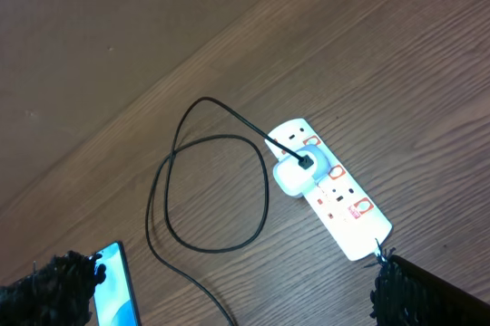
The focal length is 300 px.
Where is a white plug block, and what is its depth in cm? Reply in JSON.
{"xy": [348, 213], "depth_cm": 36.4}
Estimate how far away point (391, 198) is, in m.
0.37
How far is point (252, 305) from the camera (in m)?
0.40
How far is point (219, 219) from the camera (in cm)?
45.7
